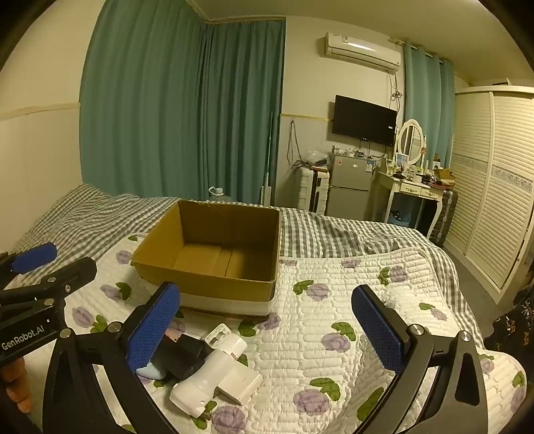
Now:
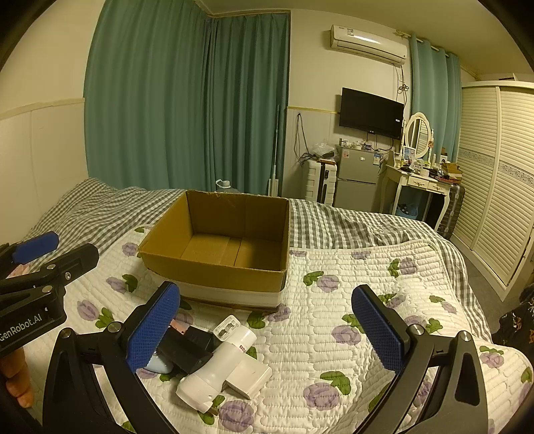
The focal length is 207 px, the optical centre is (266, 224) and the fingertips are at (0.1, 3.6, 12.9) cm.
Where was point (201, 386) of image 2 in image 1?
[194, 392]
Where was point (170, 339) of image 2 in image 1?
[163, 346]
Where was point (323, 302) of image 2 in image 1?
[313, 310]
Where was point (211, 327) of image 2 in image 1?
[202, 335]
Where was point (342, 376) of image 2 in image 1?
[332, 382]
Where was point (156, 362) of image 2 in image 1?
[150, 368]
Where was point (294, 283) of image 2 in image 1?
[284, 292]
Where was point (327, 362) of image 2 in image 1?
[317, 368]
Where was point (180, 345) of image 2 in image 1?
[172, 352]
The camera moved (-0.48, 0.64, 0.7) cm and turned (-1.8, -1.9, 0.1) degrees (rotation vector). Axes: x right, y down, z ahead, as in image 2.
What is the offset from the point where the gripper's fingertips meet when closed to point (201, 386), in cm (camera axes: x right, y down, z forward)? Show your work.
In image 1: (194, 392)
Lens distortion: too large to triangulate
Depth ≈ 16.8 cm
Right of the camera ≈ -7.3 cm
Down from the camera ≈ 18.0 cm
Offset = (right, down, depth) − fingertips = (-7.3, 18.0, 16.8) − (0.1, 3.6, 12.9) = (-7.4, 14.4, 3.9) cm
Between the fingers? no
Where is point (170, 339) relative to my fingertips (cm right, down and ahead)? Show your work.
In image 1: (163, 346)
Lens distortion: too large to triangulate
Depth ≈ 21.2 cm
Right of the camera ≈ -12.3 cm
Down from the camera ≈ 14.7 cm
Offset = (right, down, depth) − fingertips = (-12.3, 14.7, 21.2) − (0.1, 3.6, 12.9) = (-12.4, 11.1, 8.3) cm
Between the fingers? no
